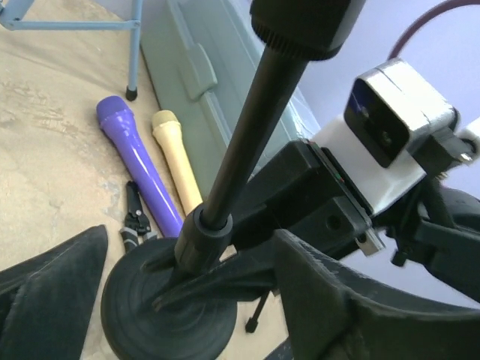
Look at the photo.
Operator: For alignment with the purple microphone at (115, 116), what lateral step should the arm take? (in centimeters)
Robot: 11.4 cm left
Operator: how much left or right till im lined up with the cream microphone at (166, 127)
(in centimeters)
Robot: 5.6 cm left
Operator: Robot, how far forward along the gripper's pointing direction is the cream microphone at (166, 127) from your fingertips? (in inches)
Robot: 13.4 in
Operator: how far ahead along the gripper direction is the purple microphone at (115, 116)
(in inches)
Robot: 10.9 in
